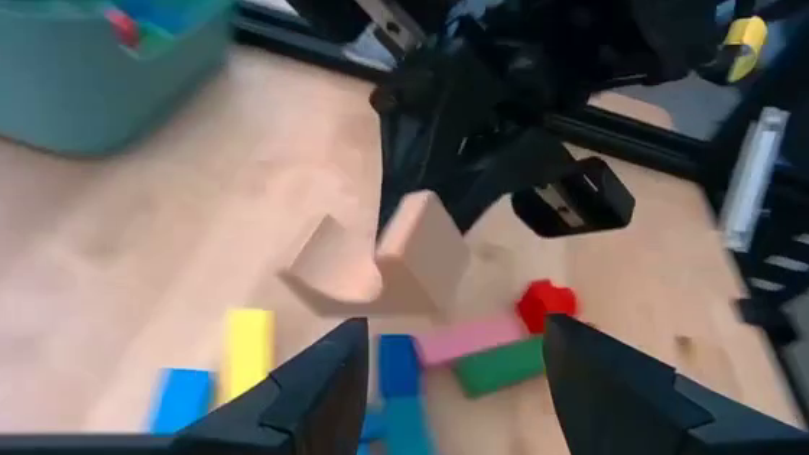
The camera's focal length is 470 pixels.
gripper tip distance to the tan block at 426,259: 4.0 cm
